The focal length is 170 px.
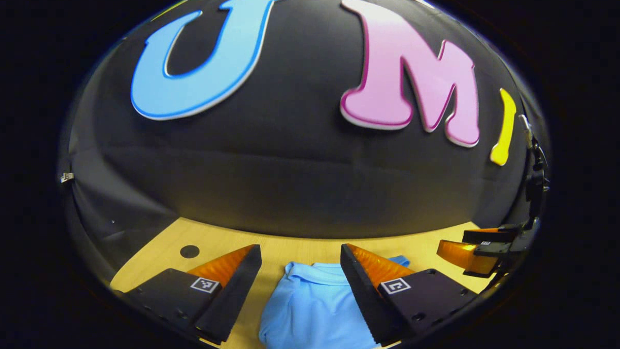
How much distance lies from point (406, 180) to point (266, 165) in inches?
9.64

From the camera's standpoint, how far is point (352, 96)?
0.19 m

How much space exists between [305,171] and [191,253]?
338 mm

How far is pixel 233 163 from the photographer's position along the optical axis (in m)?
0.24

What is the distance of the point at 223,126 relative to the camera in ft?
0.68

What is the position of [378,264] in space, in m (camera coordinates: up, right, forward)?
(-0.072, 0.050, 0.094)

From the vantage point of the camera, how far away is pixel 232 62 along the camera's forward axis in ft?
0.50

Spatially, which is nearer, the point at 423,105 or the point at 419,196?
the point at 423,105

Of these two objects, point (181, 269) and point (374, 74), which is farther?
point (181, 269)

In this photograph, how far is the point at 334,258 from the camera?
330 mm

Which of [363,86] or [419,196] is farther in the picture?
[419,196]

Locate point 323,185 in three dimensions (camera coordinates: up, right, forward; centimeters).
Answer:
(-2.1, 2.3, 26.8)

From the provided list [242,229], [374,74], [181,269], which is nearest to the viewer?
[374,74]

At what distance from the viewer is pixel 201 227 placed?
369 millimetres

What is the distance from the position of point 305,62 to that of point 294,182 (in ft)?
0.67

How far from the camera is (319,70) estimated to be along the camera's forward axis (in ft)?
0.57

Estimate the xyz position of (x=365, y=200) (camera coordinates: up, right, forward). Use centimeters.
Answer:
(-5.5, 10.2, 28.8)

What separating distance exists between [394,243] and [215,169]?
467mm

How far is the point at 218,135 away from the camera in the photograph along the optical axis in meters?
0.21

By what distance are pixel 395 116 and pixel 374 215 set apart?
0.723 feet

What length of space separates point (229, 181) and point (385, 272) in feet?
0.88

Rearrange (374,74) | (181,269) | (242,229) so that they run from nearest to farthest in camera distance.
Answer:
(374,74), (181,269), (242,229)

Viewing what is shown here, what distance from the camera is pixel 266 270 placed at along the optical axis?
0.28m
